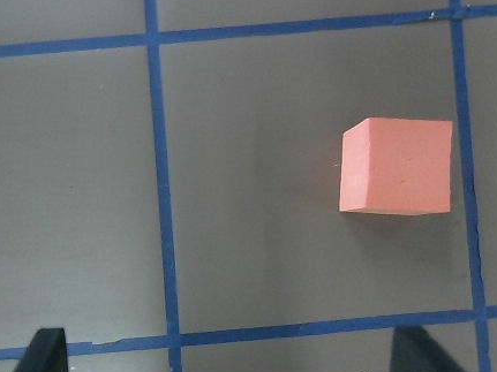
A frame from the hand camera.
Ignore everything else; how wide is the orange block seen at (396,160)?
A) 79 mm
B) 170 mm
A) 79 mm
